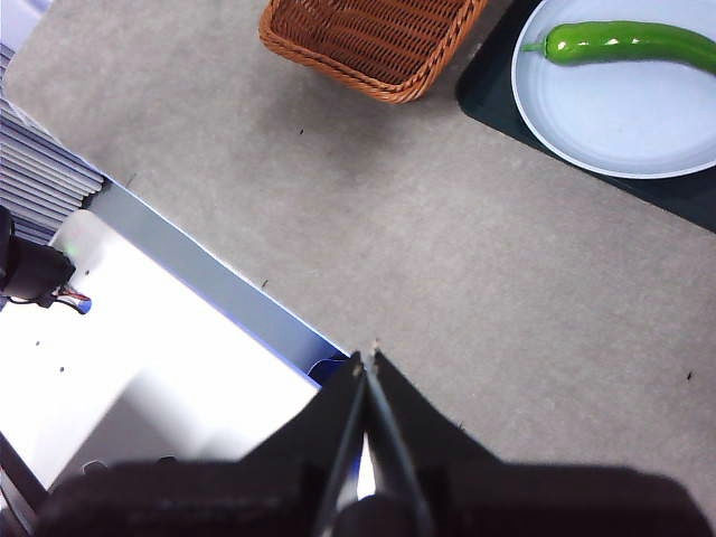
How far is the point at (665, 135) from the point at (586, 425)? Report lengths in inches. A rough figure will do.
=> 9 in
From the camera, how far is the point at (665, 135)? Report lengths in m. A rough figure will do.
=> 0.39 m
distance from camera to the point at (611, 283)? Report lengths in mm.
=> 377 mm
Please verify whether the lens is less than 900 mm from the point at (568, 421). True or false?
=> true
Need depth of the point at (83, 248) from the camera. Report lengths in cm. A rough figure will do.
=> 58 cm
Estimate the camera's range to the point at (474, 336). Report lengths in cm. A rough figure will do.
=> 40 cm
